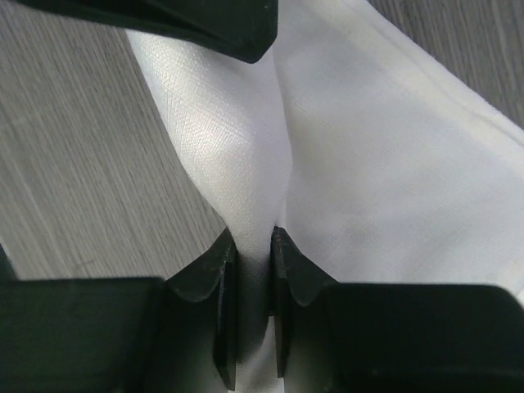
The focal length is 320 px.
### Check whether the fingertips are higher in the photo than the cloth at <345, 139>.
No.

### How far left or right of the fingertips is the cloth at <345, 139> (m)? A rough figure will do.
That's 0.04 m to the right.

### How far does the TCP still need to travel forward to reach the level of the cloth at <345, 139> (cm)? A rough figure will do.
It's 3 cm.

